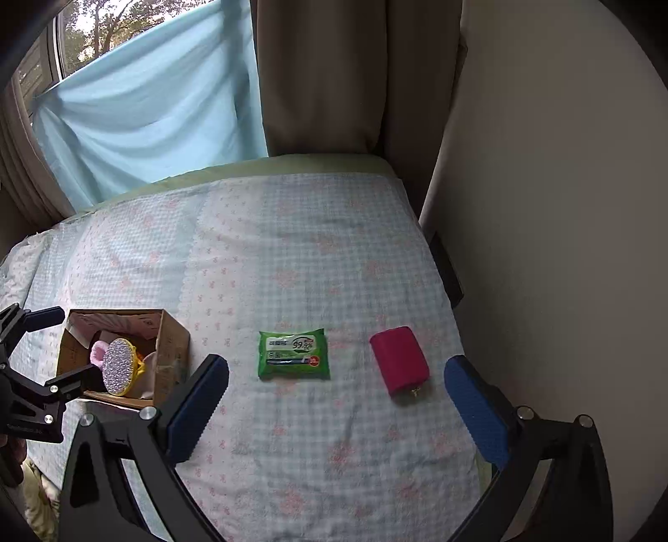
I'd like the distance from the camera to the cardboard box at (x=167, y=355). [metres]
0.338 m
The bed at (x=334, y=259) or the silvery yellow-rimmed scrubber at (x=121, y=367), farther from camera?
The bed
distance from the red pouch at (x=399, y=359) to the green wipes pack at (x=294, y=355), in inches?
6.3 in
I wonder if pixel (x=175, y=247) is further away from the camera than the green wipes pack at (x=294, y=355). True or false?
True
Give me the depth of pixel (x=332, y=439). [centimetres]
33.5 cm
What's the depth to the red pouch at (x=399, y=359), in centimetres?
37.0 cm
